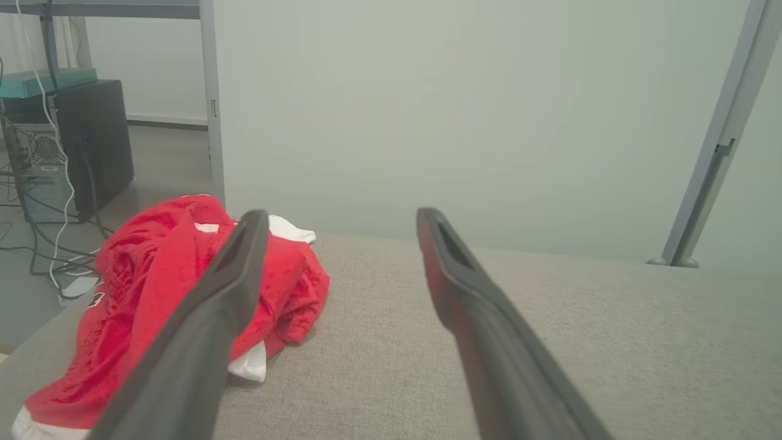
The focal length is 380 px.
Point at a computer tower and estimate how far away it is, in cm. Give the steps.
Position in the image: (87, 106)
Opposite edges: (58, 91), (83, 220)
Span in the image = sqrt((83 - 58)^2 + (220 - 91)^2) = 131 px
Physical span ≈ 42.7 cm
Depth = focal length * physical span / span in the image = 380 * 42.7 / 131 = 123.9 cm
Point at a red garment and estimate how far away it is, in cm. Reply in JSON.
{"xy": [154, 258], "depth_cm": 26.4}
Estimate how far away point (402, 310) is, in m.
0.350
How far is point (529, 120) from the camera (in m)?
0.692
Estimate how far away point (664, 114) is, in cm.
66.2
